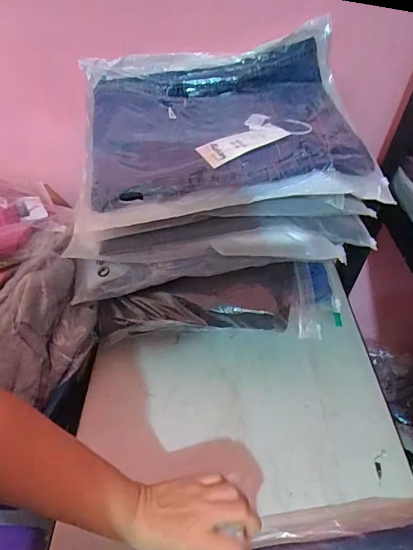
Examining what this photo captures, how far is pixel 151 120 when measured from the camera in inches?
22.60

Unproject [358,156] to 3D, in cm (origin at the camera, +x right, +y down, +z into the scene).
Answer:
(19.5, -15.3, 50.5)

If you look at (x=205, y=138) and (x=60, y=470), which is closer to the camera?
(x=60, y=470)

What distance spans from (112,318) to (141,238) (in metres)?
0.132

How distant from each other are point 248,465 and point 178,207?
0.348 meters

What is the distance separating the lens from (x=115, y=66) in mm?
607

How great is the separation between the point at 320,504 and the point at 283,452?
7.4 centimetres

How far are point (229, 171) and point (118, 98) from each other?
0.814ft

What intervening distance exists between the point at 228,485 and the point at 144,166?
381 mm

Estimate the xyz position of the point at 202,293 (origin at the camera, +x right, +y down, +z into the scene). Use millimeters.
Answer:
(-6, 26, 556)

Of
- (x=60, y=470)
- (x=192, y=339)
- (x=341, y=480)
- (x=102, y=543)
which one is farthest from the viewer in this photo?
(x=192, y=339)

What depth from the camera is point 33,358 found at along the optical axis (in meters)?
0.507

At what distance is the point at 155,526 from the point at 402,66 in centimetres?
67.2

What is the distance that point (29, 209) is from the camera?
0.608m

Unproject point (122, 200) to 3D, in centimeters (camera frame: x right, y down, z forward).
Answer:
(-10.1, -9.0, 47.1)

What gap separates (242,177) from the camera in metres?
0.474

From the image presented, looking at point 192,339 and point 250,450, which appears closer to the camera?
point 250,450

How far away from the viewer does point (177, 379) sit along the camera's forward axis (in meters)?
0.592

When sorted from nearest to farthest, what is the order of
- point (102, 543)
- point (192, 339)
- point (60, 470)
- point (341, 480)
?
point (60, 470)
point (102, 543)
point (341, 480)
point (192, 339)

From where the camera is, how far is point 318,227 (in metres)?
0.518

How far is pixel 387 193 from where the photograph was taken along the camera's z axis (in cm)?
49.9

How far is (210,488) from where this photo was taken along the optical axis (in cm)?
40.7
